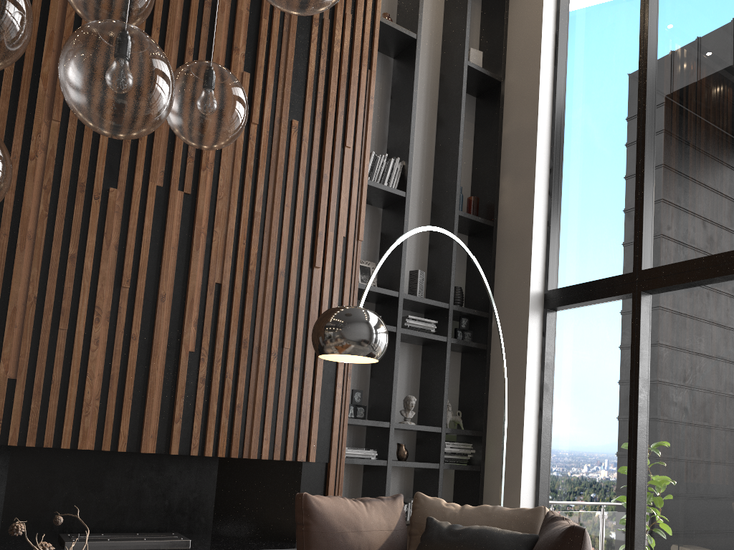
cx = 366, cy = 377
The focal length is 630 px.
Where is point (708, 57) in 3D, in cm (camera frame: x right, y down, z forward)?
(235, -220, 432)

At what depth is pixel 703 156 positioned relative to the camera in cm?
426

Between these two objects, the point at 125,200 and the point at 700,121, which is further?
the point at 700,121

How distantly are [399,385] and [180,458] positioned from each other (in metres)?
1.92

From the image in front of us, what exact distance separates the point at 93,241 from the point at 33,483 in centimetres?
149

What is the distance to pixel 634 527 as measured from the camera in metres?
4.24

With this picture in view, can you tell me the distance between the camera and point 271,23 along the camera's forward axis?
4.28m

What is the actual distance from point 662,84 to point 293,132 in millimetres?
2727

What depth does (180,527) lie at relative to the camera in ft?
13.8

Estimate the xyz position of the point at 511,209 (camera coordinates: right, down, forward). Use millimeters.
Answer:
(1243, -1444, 5401)

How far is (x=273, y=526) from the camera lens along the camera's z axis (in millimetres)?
4238

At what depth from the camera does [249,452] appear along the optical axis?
402cm

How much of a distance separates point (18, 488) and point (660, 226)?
4.57 meters

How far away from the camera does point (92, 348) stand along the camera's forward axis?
354 cm

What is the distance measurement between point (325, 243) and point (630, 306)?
2274 mm

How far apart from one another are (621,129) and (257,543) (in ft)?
13.4

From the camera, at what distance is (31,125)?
3.45 metres

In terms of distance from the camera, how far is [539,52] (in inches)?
210

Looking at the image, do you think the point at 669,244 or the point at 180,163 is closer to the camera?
the point at 180,163

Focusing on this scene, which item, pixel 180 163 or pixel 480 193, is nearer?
pixel 180 163

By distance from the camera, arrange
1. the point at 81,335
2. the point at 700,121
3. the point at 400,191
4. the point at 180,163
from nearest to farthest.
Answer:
the point at 81,335, the point at 180,163, the point at 700,121, the point at 400,191

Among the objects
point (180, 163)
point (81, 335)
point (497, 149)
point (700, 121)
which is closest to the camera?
point (81, 335)

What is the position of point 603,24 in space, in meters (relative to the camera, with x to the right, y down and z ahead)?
(1.94, -2.88, 5.13)
